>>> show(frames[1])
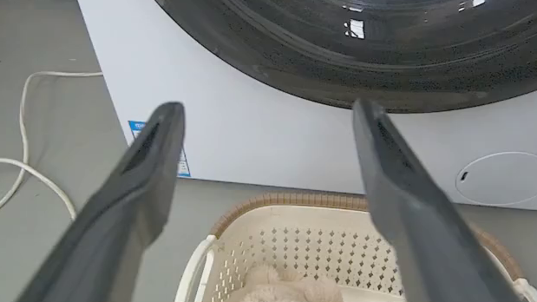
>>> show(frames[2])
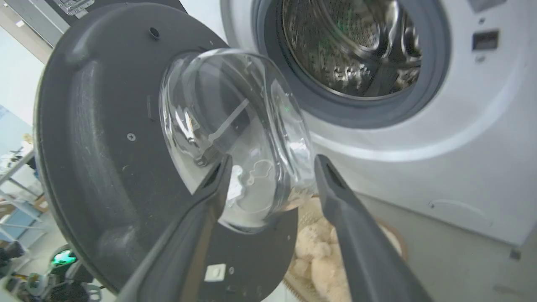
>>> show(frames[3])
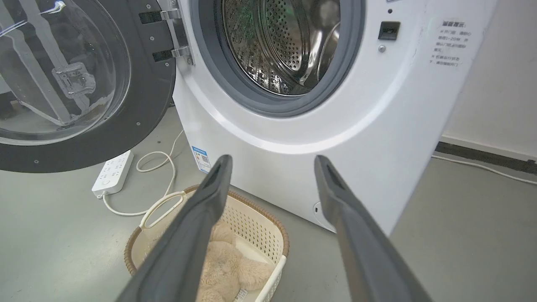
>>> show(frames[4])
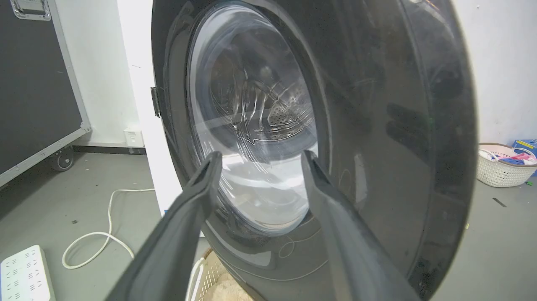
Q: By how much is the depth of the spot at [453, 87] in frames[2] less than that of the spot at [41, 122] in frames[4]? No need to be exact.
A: 514 mm.
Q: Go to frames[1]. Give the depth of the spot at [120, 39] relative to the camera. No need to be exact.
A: About 450 mm.
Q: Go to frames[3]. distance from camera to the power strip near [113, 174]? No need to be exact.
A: About 776 mm.
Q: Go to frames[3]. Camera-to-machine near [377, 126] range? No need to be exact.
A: About 313 mm.
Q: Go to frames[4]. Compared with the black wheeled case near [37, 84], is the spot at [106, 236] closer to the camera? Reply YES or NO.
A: YES.
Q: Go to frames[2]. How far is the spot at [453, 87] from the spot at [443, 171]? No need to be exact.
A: About 169 mm.
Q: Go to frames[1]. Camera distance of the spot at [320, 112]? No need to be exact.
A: About 489 mm.
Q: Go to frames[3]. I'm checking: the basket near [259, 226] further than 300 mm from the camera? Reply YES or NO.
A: YES.
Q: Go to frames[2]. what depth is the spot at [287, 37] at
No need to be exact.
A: About 431 mm.
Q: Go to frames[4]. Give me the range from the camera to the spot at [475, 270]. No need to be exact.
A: About 597 mm.
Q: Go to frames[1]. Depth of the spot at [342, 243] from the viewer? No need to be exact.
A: About 488 mm.
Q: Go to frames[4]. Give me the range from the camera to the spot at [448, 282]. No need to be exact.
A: About 568 mm.
